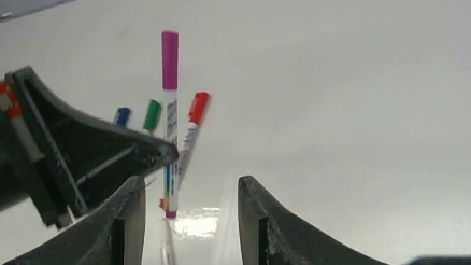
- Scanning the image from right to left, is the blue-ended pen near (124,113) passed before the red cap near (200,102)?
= no
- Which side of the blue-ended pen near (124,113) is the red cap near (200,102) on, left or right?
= right
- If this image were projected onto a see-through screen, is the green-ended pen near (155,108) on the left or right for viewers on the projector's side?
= left
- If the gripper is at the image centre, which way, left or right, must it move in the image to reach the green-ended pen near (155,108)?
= left
